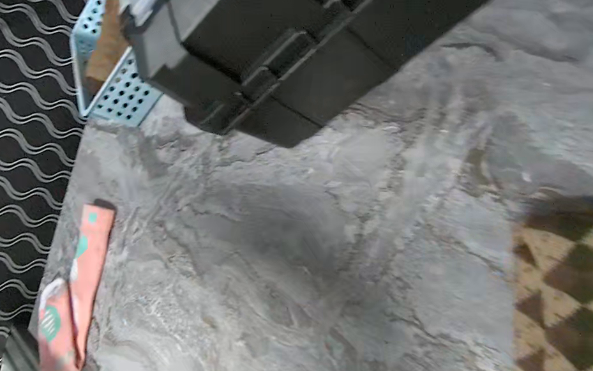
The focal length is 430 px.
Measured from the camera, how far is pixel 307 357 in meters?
0.349

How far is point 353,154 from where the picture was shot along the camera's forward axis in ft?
1.209

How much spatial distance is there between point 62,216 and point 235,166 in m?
0.439

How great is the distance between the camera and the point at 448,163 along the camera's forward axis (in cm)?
32.5

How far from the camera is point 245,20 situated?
0.262 metres

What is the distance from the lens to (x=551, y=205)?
28.8 cm

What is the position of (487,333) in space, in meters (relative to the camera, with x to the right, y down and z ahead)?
(0.104, 0.079, 0.289)

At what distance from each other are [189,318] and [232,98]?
0.240m

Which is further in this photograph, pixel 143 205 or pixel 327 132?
pixel 143 205

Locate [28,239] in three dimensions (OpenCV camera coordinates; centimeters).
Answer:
(-51.0, 9.8, 72.8)

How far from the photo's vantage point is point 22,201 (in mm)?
712

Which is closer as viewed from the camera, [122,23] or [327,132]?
[122,23]

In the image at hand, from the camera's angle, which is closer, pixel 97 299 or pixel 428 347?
pixel 428 347

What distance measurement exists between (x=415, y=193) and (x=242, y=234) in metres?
0.163

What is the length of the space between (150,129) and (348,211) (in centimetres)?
33.3

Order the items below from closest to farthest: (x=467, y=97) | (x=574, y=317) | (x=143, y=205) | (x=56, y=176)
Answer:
(x=574, y=317) < (x=467, y=97) < (x=143, y=205) < (x=56, y=176)

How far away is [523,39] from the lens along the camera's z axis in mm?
318

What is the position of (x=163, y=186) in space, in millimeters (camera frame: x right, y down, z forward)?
(-169, 1, 520)

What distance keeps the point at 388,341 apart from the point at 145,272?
0.304 metres

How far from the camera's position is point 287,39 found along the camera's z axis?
0.279m

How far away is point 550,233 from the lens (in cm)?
26.2

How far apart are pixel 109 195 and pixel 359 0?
0.477 metres

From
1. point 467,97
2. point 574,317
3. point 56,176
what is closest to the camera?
point 574,317
